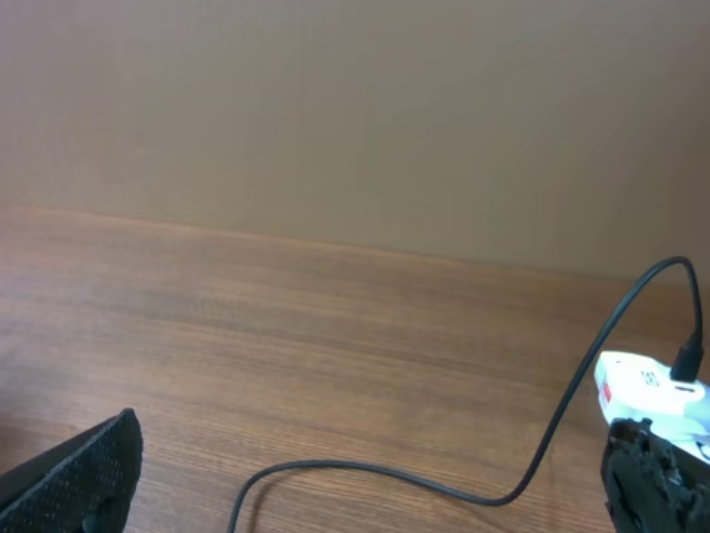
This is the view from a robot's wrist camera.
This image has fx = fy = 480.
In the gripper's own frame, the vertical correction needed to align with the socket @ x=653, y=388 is 13.4 cm down.
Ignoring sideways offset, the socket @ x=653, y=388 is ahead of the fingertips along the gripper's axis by 18.3 cm.
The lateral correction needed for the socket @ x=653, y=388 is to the right.
